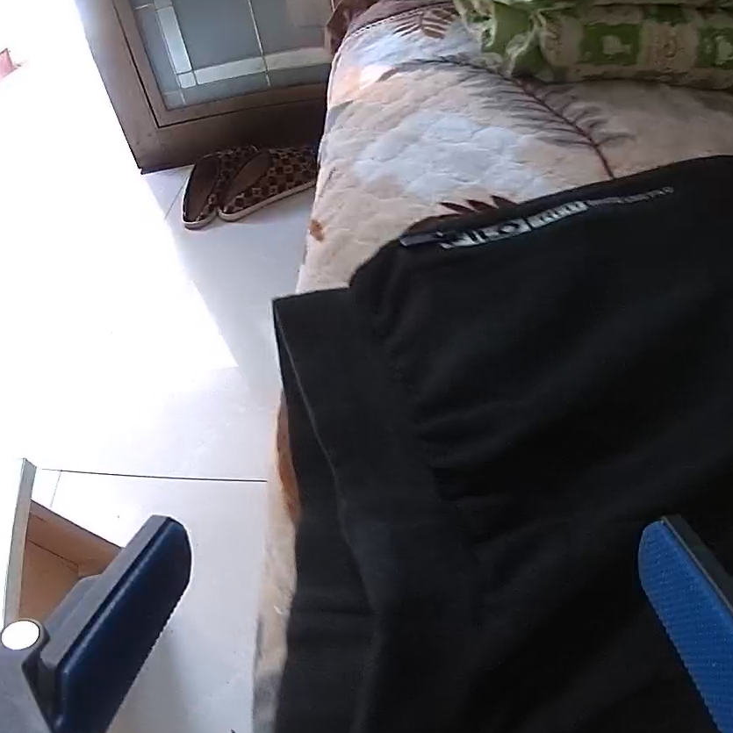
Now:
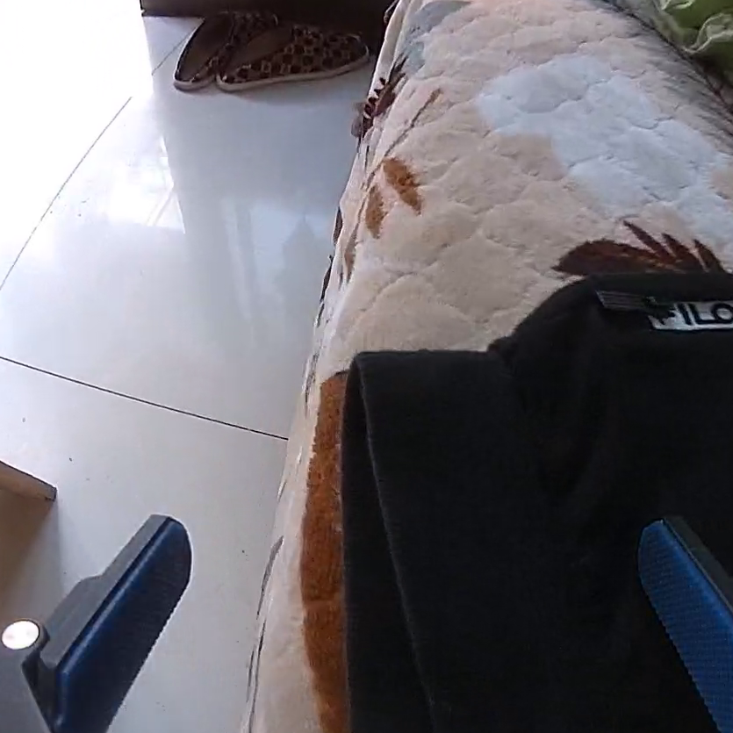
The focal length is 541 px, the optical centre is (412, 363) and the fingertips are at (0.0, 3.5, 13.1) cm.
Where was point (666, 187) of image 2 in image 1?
[473, 172]
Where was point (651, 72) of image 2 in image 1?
[474, 101]
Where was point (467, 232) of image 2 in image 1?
[347, 241]
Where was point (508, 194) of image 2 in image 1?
[369, 213]
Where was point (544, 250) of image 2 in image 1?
[389, 236]
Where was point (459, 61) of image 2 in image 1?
[345, 146]
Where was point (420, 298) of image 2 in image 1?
[323, 283]
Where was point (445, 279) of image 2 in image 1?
[336, 270]
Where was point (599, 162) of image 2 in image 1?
[426, 175]
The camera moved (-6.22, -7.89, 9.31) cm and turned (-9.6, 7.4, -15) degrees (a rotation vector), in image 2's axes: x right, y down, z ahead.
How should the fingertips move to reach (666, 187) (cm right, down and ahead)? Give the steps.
In image 1: (473, 172)
Lens distortion: too large to triangulate
Estimated depth ≈ 17.5 cm
Right of the camera ≈ 9.3 cm
Down from the camera ≈ -6.5 cm
From the fingertips = (right, down, depth) − fingertips = (9.3, -6.5, 17.5) − (0.0, 3.5, 13.1) = (9.3, -10.0, 4.4) cm
Between the fingers? no
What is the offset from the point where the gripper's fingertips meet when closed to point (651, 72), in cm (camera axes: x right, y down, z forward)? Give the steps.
In image 1: (474, 101)
Lens distortion: too large to triangulate
Estimated depth ≈ 21.2 cm
Right of the camera ≈ 11.4 cm
Down from the camera ≈ -13.9 cm
From the fingertips = (right, down, depth) − fingertips = (11.4, -13.9, 21.2) − (0.0, 3.5, 13.1) = (11.4, -17.4, 8.1) cm
Between the fingers? no
